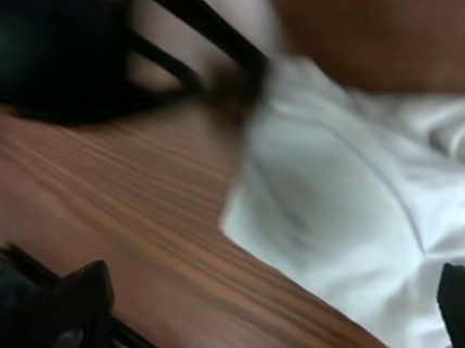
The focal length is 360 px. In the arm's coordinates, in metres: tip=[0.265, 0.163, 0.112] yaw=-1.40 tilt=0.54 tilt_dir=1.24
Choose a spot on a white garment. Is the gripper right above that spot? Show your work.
White garment: pixel (394, 186)
Spot straight below the gripper: (384, 179)
Error right in the picture ≈ 0.006 m
Error up in the picture ≈ -0.002 m
Picture right, in the arm's axes = (cos(yaw), sin(yaw)) = (cos(-1.40), sin(-1.40)) = (0.170, -0.985)
Picture up, in the arm's axes = (-sin(yaw), cos(yaw)) = (0.985, 0.170)
Move = error right · picture right + error up · picture up = 0.006 · (0.170, -0.985) + (-0.002) · (0.985, 0.170) = (-0.001, -0.006) m
New position = tip + move = (0.265, 0.163) + (-0.001, -0.006) = (0.264, 0.157) m
Distance to move = √((-0.001)² + (-0.006)²) = 0.006 m
Lined up (within 0.02 m)? 0.006 < 0.02, so yes
